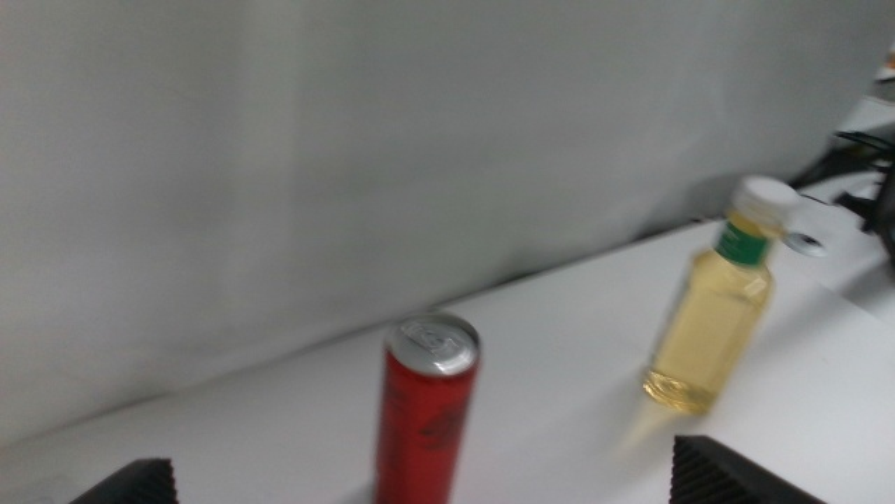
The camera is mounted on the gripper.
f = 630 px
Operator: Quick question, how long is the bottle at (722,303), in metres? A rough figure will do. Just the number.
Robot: 0.18
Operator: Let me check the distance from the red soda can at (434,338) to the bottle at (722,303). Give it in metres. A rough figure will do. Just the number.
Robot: 0.24
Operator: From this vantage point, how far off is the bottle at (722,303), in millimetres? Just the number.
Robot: 453
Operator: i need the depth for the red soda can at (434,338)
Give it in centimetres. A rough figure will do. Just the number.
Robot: 32
